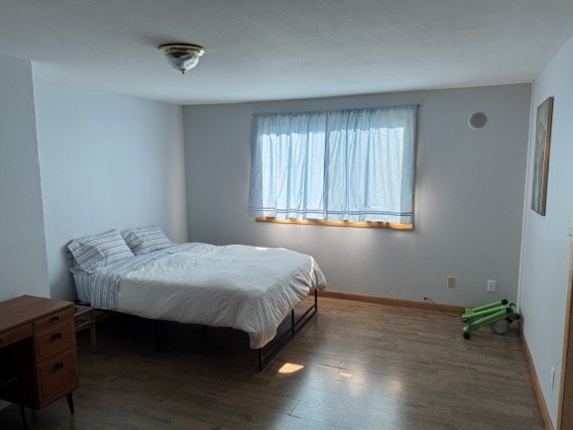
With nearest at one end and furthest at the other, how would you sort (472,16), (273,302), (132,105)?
1. (472,16)
2. (273,302)
3. (132,105)

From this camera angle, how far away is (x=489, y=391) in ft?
9.43

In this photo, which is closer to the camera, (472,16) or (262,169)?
(472,16)

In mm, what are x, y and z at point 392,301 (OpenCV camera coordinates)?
(1197, 986, 4658)

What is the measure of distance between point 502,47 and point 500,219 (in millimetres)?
1992

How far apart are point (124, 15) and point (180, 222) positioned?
3655 mm

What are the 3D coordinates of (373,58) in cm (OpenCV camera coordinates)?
(62, -113, 298)

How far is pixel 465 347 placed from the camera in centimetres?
360

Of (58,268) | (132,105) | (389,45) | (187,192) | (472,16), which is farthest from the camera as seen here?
(187,192)

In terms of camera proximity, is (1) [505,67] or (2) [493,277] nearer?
(1) [505,67]

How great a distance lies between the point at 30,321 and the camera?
2.32 m

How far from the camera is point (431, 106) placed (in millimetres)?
4295

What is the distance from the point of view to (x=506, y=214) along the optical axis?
13.6 feet

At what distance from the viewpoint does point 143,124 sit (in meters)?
4.71

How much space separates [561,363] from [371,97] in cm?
315

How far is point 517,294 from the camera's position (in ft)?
13.5

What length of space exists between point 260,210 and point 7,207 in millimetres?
2859

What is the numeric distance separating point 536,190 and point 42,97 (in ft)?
13.7

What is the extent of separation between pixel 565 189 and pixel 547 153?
2.09ft

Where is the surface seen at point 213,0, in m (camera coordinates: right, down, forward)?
(-0.33, -0.98, 1.88)

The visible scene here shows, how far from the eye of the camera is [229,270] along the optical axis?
3.62 metres

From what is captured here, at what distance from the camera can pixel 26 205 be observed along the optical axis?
9.25 ft

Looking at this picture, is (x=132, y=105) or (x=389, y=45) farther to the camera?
(x=132, y=105)
